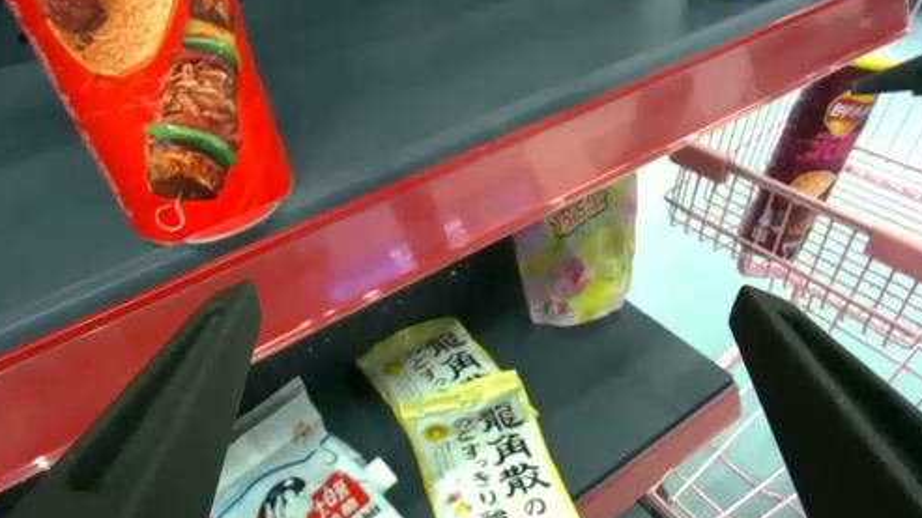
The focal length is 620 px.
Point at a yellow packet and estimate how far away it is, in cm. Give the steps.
Pixel: (502, 502)
Edges: (428, 487), (544, 446)
Span in the image = √((544 - 428)² + (487 - 446)²) = 123 px
Real span ≈ 12.1 cm
Depth = focal length × real span / span in the image = 620 × 12.1 / 123 = 61.0 cm
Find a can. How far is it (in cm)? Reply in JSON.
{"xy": [141, 43], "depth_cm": 18.2}
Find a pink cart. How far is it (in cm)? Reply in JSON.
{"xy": [896, 268], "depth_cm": 52.0}
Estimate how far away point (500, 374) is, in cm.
68.9
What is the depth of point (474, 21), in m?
0.38
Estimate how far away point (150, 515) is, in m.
0.08
